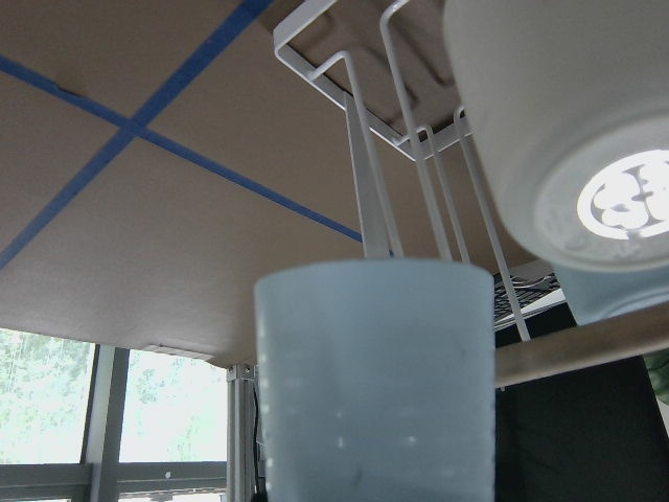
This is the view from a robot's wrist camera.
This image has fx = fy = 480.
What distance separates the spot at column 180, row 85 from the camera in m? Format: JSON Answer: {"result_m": 0.263}
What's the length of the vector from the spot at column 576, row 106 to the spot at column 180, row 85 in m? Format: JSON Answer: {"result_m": 0.225}
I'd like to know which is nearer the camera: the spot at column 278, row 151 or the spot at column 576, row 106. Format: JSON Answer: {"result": "spot at column 576, row 106"}
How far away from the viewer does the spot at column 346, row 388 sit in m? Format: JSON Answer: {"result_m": 0.101}
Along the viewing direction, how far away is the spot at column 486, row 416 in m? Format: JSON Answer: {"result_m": 0.114}
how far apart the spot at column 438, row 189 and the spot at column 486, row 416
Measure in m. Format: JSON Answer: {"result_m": 0.280}
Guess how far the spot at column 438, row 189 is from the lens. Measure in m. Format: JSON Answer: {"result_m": 0.377}
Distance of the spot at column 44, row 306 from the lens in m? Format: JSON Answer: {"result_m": 0.509}
